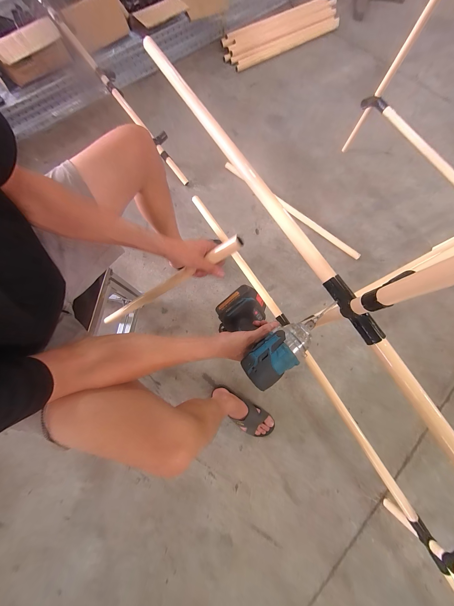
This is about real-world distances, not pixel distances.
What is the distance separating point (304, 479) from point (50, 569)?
859 millimetres

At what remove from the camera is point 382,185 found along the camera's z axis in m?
1.03

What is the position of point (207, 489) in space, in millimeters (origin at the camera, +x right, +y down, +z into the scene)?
(-65, 633, 715)

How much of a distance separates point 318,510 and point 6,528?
1031 millimetres

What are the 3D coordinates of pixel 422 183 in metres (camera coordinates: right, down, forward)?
(0.943, -0.575, 1.016)

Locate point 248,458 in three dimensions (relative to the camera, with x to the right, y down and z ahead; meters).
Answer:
(0.077, 0.547, 0.742)

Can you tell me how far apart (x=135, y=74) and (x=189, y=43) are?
0.34 m

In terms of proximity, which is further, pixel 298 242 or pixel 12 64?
pixel 12 64

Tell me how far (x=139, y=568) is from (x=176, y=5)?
2.33 meters

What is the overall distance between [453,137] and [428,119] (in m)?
0.16

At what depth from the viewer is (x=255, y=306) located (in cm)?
47.8

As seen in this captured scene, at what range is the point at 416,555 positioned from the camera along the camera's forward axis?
2.183 ft

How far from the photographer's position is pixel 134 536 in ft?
2.26

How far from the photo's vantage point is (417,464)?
723mm

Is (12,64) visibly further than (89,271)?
Yes

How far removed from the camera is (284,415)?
2.520 ft

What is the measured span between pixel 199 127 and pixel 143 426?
4.242 feet

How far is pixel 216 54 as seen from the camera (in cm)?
115.8

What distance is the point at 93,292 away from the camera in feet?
2.11

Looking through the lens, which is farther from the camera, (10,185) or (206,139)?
(206,139)

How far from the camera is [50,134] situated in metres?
1.13

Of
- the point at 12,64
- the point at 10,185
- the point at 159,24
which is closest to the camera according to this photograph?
the point at 10,185

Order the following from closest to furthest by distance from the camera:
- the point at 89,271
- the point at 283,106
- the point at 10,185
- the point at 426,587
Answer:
the point at 10,185 → the point at 89,271 → the point at 426,587 → the point at 283,106
